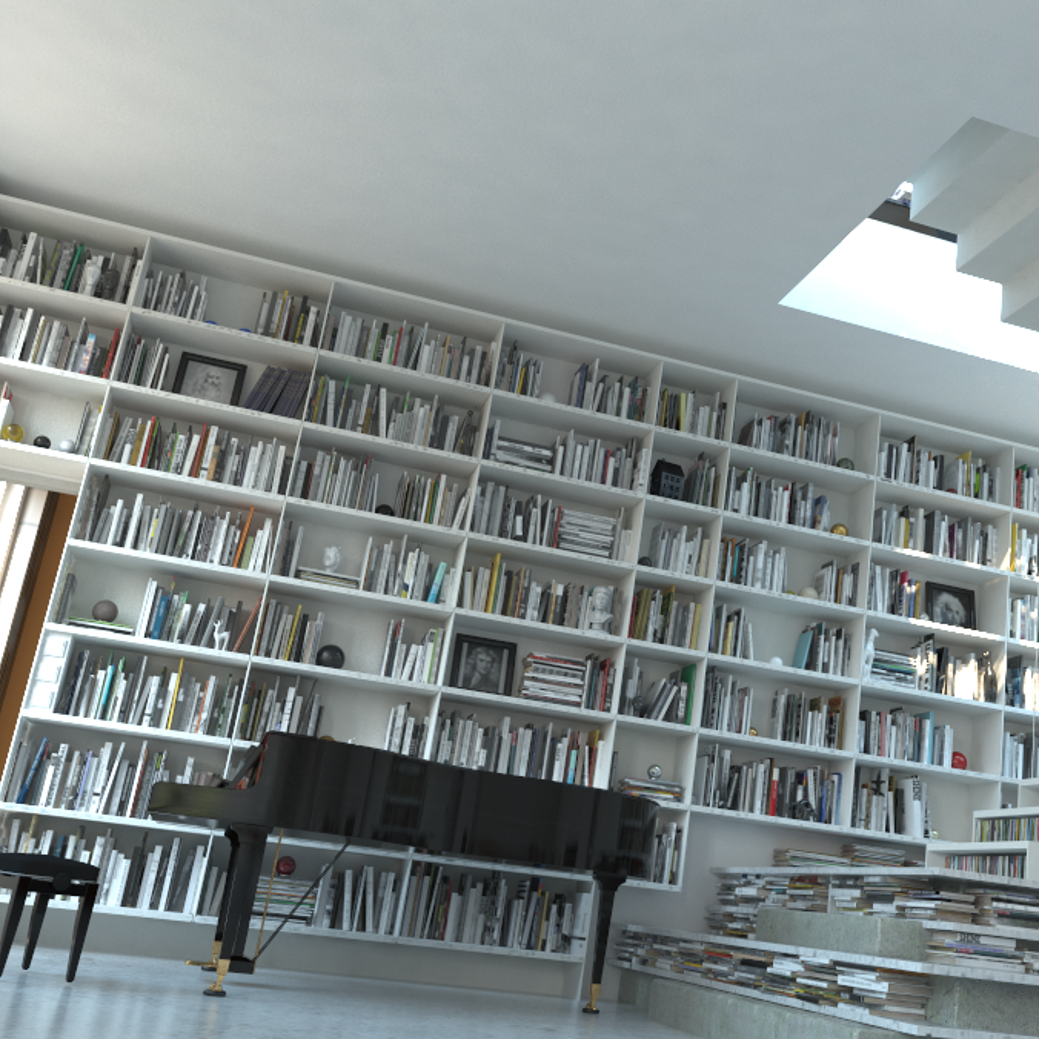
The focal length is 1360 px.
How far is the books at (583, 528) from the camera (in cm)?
687.0
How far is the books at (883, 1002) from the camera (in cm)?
409.4
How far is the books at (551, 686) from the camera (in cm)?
660.7
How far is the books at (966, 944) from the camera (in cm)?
466.8
